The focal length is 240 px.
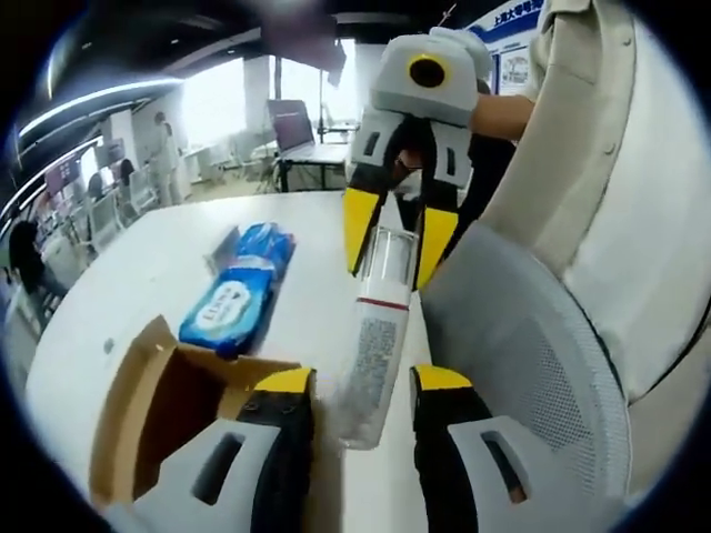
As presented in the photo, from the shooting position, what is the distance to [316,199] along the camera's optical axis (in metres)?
0.716

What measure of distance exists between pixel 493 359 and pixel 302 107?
1.157m

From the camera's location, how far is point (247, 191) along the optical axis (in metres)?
3.012

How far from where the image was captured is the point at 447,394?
0.260ft

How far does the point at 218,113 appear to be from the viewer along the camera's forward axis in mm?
3351

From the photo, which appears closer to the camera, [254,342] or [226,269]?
[254,342]

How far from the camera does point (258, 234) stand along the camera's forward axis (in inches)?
16.66

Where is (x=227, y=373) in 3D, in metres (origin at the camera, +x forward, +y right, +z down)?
(0.210, -0.154, 0.123)

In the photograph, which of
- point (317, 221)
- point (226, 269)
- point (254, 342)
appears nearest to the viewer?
point (254, 342)

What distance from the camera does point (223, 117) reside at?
341.7 cm

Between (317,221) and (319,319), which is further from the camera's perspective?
(317,221)

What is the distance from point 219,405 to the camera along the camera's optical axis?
0.212m

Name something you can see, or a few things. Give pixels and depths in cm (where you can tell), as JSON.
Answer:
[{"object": "shoe box", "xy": [167, 411]}, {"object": "blue soft pack", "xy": [237, 291], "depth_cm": 33.5}, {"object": "clear plastic bottle", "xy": [376, 333]}, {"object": "white desk", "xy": [144, 278]}, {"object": "grey mesh chair", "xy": [533, 366]}]

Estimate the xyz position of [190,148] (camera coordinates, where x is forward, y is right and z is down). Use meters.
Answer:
(3.507, -3.694, -2.473)

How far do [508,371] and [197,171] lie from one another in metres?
5.200

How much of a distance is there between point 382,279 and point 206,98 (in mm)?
5615

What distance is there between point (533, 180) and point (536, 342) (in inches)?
7.02

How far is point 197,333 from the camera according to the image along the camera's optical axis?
25.4cm
